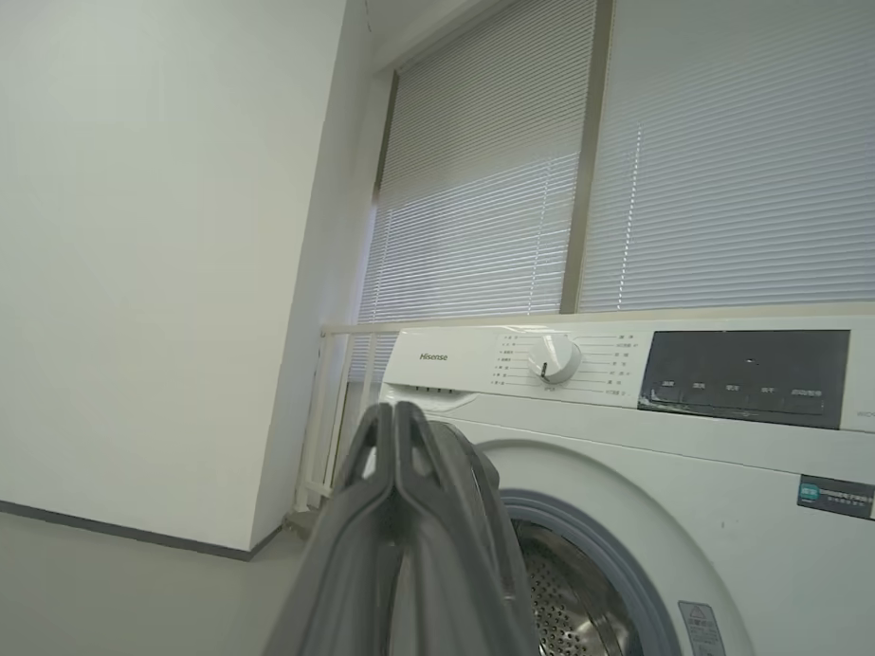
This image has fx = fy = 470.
How broad is the knob (millimetres)?
Answer: 58
Seen from the camera, which is farther off, the washing machine or the knob?
Answer: knob
How far off is the washing machine at [701, 444] from the white railing at [326, 442] (millimetres)?
Answer: 1679
